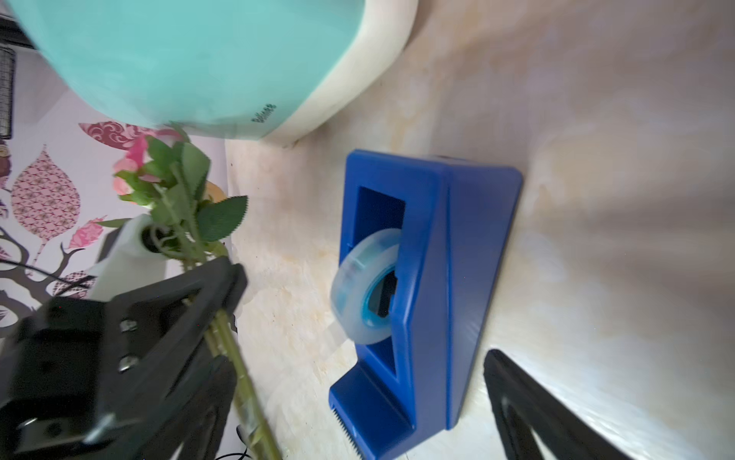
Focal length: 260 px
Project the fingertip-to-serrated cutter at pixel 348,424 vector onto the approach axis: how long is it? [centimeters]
Roughly 1.3 cm
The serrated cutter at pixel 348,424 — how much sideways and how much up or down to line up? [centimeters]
Left 0.6 cm; down 6.1 cm
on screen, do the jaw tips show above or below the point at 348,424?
Above
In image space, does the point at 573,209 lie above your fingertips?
Yes
